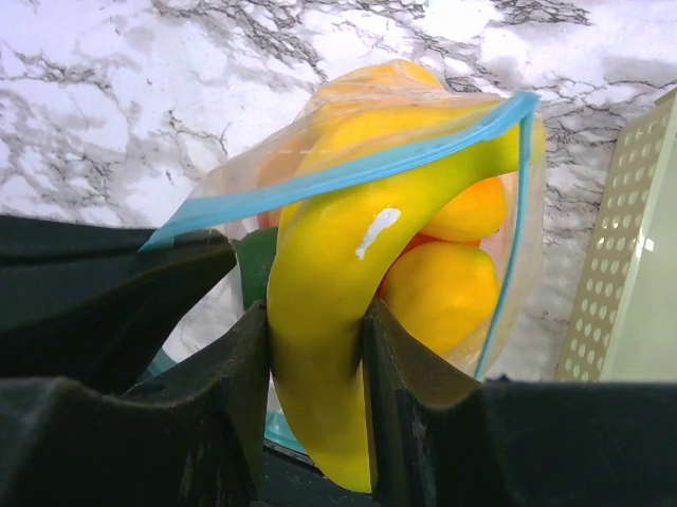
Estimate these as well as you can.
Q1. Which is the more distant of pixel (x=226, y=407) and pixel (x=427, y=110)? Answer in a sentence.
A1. Of pixel (x=226, y=407) and pixel (x=427, y=110), the one with the larger depth is pixel (x=427, y=110).

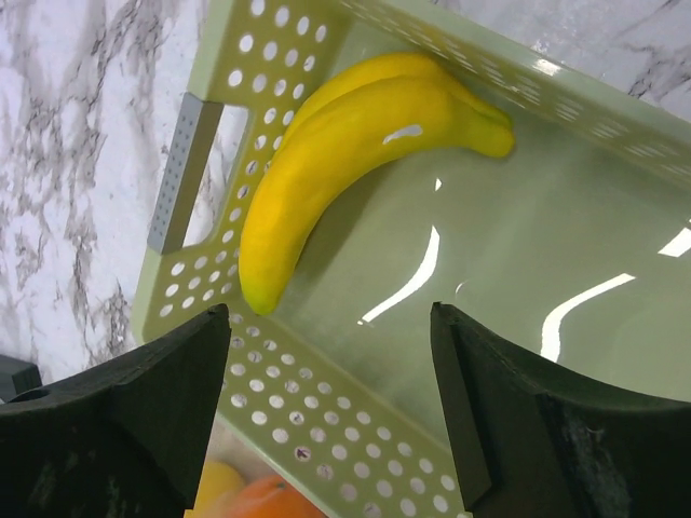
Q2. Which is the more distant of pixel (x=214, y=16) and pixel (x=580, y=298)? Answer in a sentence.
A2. Of pixel (x=214, y=16) and pixel (x=580, y=298), the one with the larger depth is pixel (x=580, y=298).

